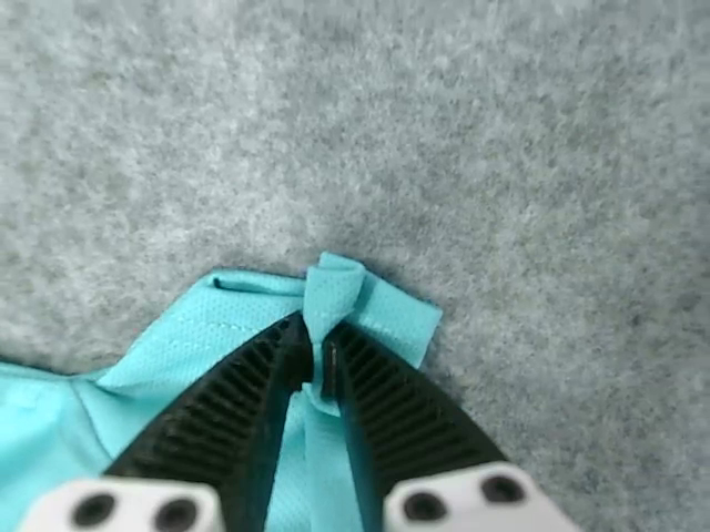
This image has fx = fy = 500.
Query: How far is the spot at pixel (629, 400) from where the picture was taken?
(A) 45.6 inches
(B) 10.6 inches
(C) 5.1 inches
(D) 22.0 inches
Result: C
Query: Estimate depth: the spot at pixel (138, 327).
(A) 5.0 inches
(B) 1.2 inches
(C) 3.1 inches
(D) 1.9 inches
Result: A
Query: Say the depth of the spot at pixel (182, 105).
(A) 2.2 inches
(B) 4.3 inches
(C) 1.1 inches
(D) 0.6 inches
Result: B
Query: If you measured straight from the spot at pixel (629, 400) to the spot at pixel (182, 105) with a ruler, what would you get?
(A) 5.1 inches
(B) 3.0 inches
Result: A
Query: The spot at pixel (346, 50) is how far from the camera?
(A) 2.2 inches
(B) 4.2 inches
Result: B
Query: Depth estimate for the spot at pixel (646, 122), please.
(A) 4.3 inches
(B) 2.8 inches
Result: A
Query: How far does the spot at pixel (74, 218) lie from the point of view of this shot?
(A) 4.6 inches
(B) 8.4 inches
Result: A
